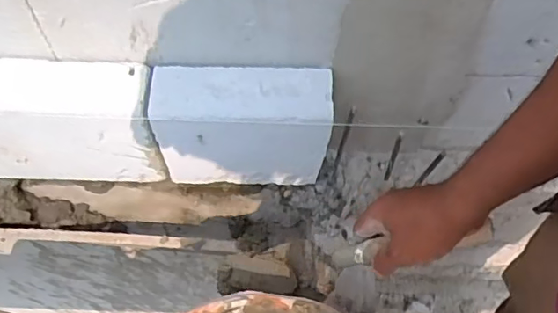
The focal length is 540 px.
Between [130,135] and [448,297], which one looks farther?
[448,297]

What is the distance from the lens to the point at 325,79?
0.664 m

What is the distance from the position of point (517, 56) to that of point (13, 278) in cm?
122.1

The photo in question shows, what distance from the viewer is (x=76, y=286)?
135.1cm

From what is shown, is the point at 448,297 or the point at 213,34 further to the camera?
the point at 448,297

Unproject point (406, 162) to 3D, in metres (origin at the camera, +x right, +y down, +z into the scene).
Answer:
(0.201, 0.009, 0.856)

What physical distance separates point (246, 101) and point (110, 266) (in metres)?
0.701

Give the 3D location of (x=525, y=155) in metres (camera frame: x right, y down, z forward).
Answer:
(0.204, -0.001, 0.447)

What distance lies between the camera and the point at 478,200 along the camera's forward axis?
484mm

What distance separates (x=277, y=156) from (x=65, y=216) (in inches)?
15.47

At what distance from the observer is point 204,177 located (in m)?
0.789

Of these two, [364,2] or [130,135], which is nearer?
[364,2]

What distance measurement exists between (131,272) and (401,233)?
2.772 ft

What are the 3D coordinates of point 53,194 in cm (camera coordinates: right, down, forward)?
(-37.5, 6.4, 89.8)

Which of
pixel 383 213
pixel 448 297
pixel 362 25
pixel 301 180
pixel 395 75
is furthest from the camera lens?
pixel 448 297

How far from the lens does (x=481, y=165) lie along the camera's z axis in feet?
1.565

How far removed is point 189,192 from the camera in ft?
2.780

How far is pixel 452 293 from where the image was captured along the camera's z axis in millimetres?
1240

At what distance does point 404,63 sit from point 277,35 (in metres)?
0.160

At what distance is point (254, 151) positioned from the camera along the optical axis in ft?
2.344

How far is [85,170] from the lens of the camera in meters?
0.784

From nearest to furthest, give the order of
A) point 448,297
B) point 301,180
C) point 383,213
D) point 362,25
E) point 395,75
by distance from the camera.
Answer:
point 383,213 < point 362,25 < point 395,75 < point 301,180 < point 448,297

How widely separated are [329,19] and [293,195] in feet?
1.010
